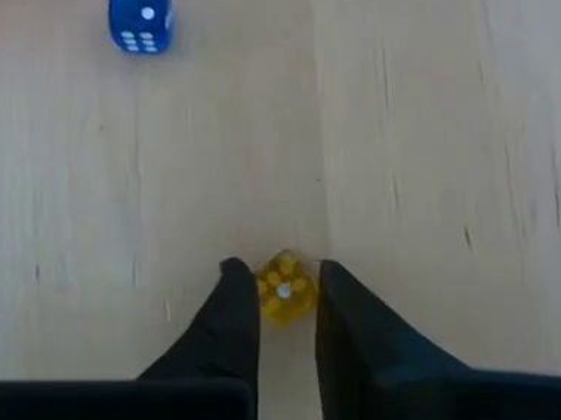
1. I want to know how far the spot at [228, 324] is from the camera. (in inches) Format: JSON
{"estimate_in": 2.9}
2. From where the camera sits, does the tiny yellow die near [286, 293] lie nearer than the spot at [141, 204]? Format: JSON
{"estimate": true}
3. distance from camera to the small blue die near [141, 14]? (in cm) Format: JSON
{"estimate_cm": 11.1}
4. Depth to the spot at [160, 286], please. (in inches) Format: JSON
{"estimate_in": 4.6}
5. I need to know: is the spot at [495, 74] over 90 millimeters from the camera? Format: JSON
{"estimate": true}
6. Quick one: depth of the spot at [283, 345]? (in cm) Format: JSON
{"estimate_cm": 10.0}
